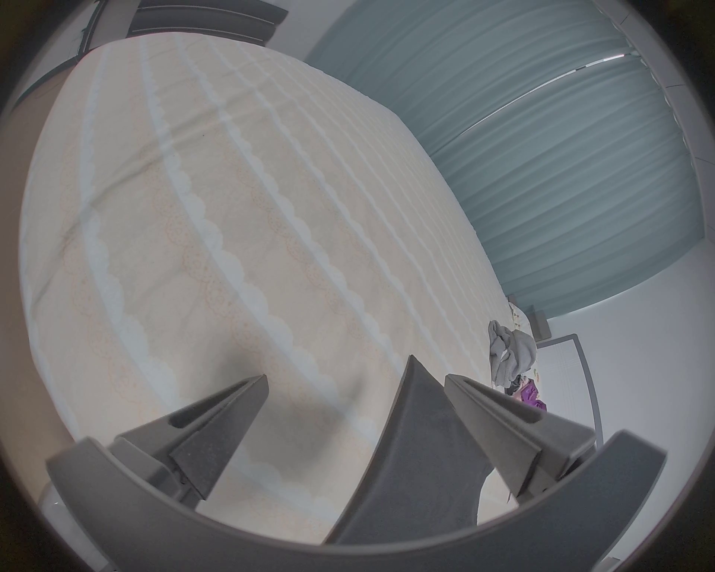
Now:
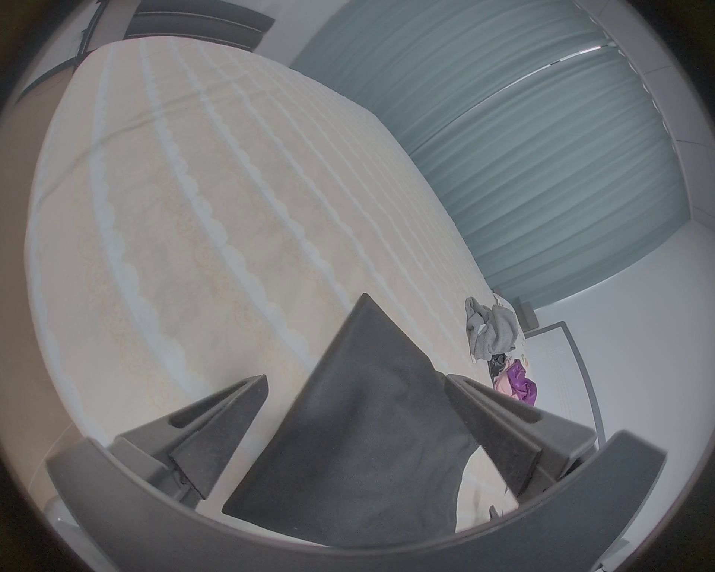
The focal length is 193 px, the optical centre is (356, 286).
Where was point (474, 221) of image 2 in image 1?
[492, 228]
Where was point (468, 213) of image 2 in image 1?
[486, 220]
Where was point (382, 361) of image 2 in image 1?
[431, 422]
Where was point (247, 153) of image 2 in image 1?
[290, 201]
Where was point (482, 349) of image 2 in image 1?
[503, 377]
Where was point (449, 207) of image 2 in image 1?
[468, 213]
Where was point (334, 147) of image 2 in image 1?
[371, 171]
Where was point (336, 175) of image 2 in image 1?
[380, 213]
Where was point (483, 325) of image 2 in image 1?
[504, 351]
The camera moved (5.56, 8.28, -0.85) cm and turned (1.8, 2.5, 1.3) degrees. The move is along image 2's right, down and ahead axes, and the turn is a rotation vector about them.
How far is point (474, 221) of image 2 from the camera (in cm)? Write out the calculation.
In image 1: (492, 228)
Lens distortion: too large to triangulate
Depth by eye ≈ 131.6 cm
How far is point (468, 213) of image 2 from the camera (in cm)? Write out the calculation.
In image 1: (486, 220)
Lens distortion: too large to triangulate
Depth by eye ≈ 130.8 cm
